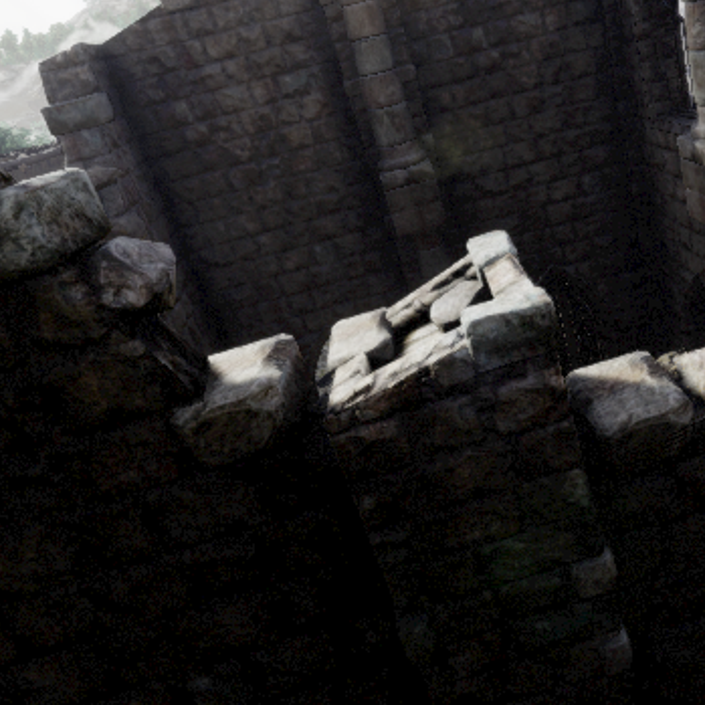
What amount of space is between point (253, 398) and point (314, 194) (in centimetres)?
950

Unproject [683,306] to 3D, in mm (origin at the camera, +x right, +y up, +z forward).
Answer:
(6572, 846, 12061)

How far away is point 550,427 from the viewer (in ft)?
11.8

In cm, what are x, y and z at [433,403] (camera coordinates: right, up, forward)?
(44, -27, 353)

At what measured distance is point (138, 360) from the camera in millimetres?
3910

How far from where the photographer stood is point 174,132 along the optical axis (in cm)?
1238

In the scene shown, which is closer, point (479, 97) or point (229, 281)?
point (479, 97)

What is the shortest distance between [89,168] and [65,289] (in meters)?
8.34

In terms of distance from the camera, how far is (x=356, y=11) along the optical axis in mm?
10687

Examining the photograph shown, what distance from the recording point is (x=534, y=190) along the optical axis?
12534 mm

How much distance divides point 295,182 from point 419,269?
299 cm

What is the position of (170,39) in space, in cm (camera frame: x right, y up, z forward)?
(-328, 562, 1162)

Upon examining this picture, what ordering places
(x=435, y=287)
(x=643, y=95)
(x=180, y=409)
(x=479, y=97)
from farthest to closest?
1. (x=479, y=97)
2. (x=643, y=95)
3. (x=435, y=287)
4. (x=180, y=409)

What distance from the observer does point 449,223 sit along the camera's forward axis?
497 inches

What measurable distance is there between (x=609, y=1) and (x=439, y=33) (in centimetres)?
322

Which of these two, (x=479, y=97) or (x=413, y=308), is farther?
(x=479, y=97)

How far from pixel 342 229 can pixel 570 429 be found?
10.1 m

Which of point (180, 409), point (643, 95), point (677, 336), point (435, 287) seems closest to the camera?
point (180, 409)

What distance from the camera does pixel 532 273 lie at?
13369 mm

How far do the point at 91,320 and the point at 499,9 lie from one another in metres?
10.3

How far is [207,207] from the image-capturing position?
1303 cm

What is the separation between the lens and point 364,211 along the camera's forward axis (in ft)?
42.5

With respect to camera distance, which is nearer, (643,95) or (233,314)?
(643,95)
